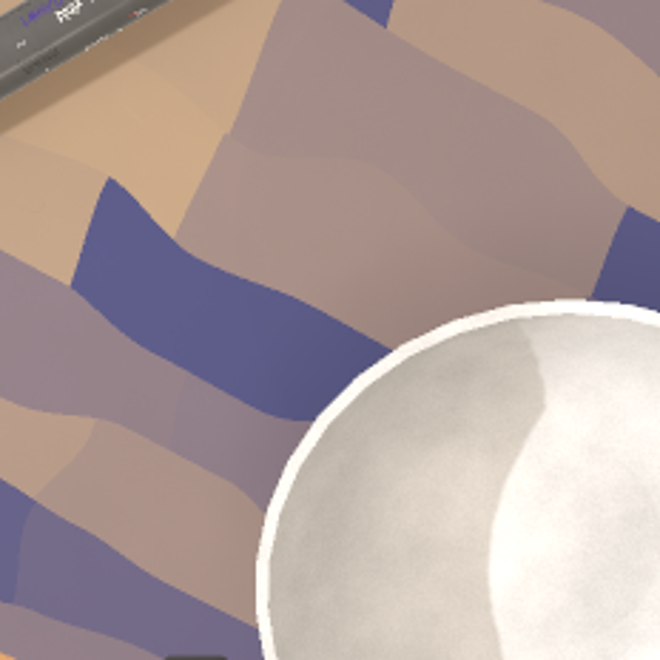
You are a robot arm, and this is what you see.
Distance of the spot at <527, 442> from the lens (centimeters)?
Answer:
29.1 centimeters.
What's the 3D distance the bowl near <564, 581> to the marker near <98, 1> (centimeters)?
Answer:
18.7 centimeters.
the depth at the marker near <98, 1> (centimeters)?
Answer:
27.4 centimeters.
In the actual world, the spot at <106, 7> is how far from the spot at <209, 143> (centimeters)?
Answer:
3.8 centimeters.
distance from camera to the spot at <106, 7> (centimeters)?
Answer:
27.4 centimeters.
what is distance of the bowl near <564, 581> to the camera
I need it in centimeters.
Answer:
29.7 centimeters.
